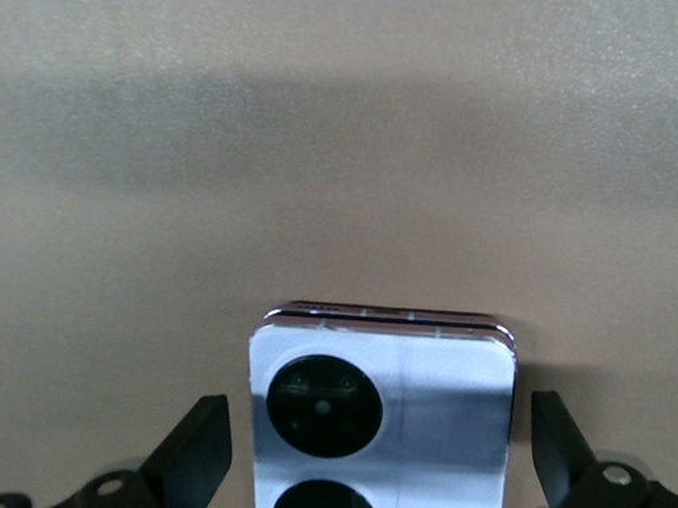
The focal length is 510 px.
Question: my fingertips and the phone located at x=383, y=418: how far apart? Use a full sentence.
Answer: From the fingertips, the distance to the phone located at x=383, y=418 comes to 21 mm.

